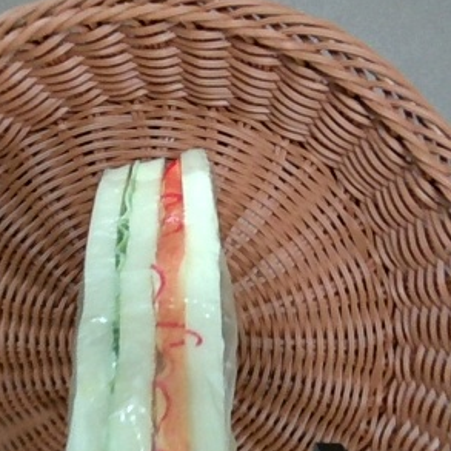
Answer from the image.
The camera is 284 mm above the tabletop.
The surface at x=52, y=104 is 20 mm above the tabletop.
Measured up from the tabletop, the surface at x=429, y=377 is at 32 mm.
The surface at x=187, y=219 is 65 mm above the tabletop.
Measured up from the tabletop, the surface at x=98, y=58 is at 35 mm.
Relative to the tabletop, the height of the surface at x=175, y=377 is 106 mm.
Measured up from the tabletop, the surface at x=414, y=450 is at 35 mm.
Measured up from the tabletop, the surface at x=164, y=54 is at 35 mm.
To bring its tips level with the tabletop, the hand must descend 130 mm.
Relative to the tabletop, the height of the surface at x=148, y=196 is 55 mm.
